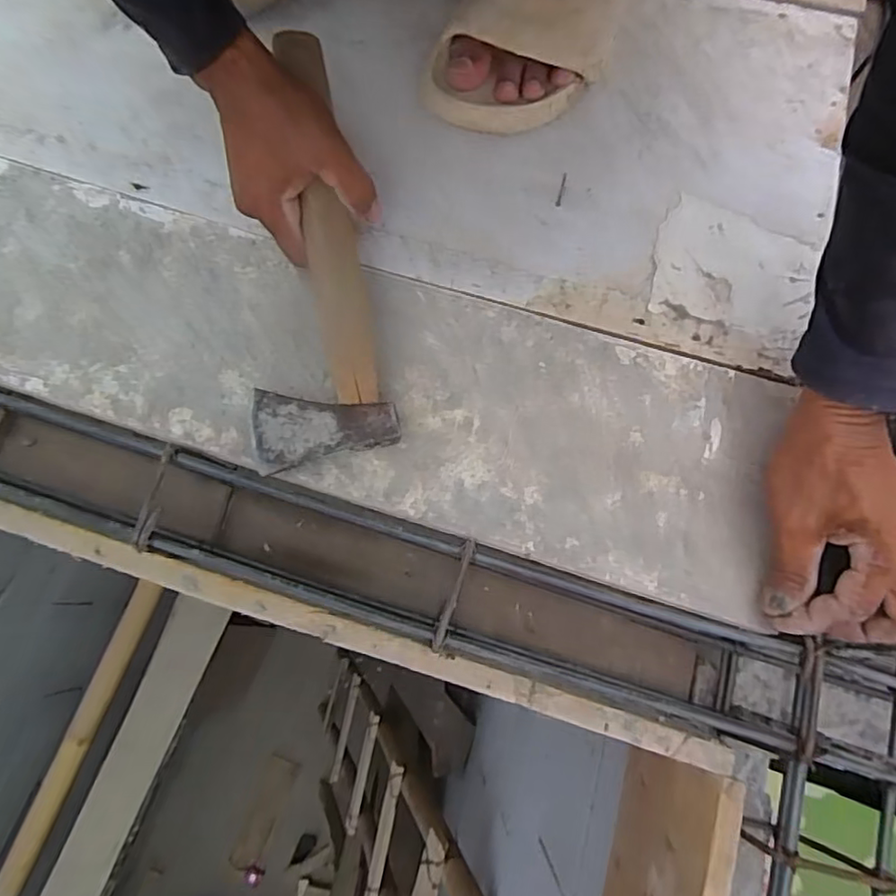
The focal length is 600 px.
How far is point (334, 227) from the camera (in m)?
0.412
